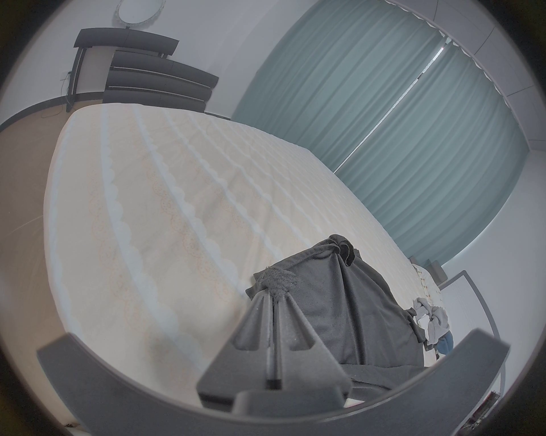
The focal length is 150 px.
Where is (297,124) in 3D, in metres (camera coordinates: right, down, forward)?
(0.282, -1.039, 1.453)

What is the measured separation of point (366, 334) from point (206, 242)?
10.87 inches

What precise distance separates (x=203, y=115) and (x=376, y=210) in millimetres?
1615

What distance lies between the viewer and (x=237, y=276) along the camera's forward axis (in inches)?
5.83

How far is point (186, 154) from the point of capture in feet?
0.735

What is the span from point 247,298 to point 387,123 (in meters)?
1.716

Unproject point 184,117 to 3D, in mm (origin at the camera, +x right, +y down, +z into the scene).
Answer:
(-235, -272, 312)

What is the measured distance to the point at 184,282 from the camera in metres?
0.113

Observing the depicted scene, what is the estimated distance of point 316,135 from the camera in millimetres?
1399

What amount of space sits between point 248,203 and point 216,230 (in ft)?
0.267

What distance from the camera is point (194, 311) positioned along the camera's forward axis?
102 millimetres

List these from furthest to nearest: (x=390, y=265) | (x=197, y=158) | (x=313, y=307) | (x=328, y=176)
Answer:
(x=328, y=176)
(x=390, y=265)
(x=197, y=158)
(x=313, y=307)

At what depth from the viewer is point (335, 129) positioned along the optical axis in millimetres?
1284

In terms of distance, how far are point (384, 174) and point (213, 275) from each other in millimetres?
1629

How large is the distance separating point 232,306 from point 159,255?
0.083 meters

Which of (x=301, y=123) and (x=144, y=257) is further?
(x=301, y=123)

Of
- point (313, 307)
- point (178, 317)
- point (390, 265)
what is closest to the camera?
point (178, 317)

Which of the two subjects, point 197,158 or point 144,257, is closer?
point 144,257

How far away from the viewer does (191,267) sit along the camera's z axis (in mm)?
125

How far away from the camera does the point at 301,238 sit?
25.9 cm

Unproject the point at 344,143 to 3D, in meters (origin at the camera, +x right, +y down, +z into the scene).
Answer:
(0.724, -0.748, 1.287)

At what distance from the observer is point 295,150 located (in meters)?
0.836

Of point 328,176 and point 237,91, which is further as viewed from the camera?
point 237,91
